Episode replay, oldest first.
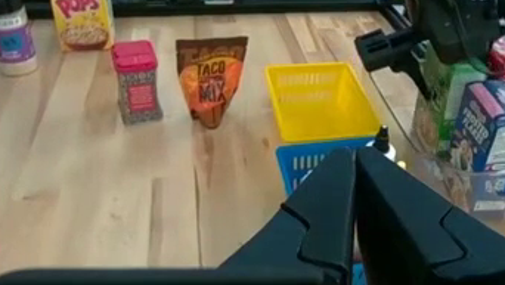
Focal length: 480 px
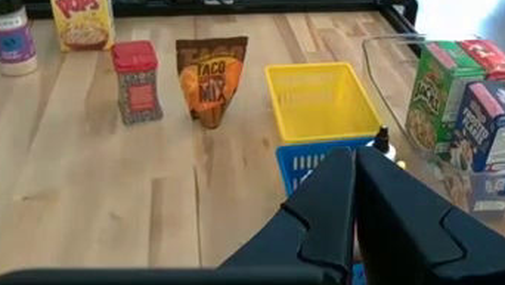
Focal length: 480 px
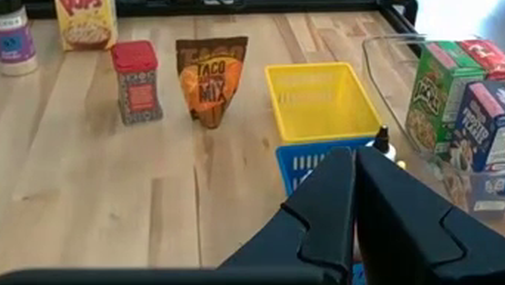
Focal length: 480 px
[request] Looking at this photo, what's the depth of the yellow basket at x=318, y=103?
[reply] 62.3 cm
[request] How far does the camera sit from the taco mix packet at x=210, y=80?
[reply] 56.7 cm
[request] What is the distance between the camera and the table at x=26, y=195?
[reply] 51.3 cm
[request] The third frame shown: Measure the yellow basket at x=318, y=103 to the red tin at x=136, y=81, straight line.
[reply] 22.4 cm
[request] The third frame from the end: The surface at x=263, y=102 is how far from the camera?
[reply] 64.1 cm
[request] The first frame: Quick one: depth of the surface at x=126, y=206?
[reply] 50.1 cm
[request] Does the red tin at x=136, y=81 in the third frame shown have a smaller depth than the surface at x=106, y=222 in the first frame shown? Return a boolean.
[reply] false
